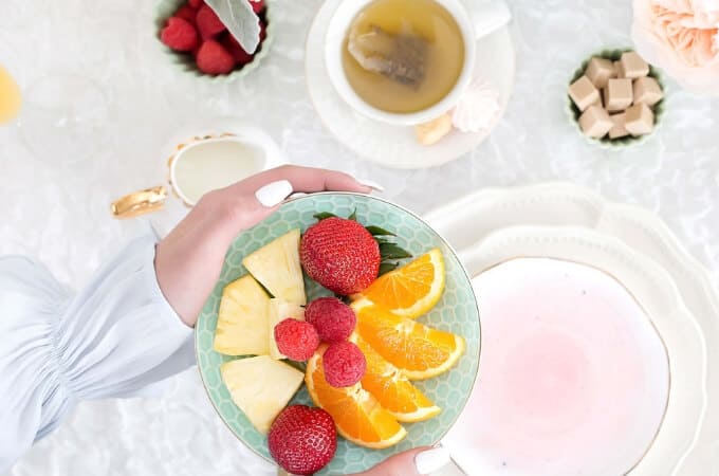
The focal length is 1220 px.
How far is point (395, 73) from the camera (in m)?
0.809
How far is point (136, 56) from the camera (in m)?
0.838
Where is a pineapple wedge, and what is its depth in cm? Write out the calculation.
Position in the image: (260, 387)
Edges: (220, 367), (289, 401)
Size in pixels = sqrt((289 - 220)**2 + (401 - 367)**2) = 77 px
Physical size ~ 4.4 cm
Depth = focal length * physical size / size in pixels = 1220 * 4.4 / 77 = 69.7 cm
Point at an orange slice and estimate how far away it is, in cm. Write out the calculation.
Position in the image: (407, 342)
Edges: (352, 308), (454, 364)
Size in pixels = sqrt((454 - 352)**2 + (364 - 308)**2) = 116 px
Physical size ~ 6.7 cm
Depth = focal length * physical size / size in pixels = 1220 * 6.7 / 116 = 70.5 cm
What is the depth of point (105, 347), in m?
0.741
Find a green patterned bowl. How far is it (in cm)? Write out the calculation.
Position in the image: (606, 139)
Edges: (592, 55), (634, 145)
Size in pixels = sqrt((634 - 592)**2 + (145 - 55)**2) = 99 px
Physical size ~ 6.5 cm
Depth = focal length * physical size / size in pixels = 1220 * 6.5 / 99 = 80.1 cm
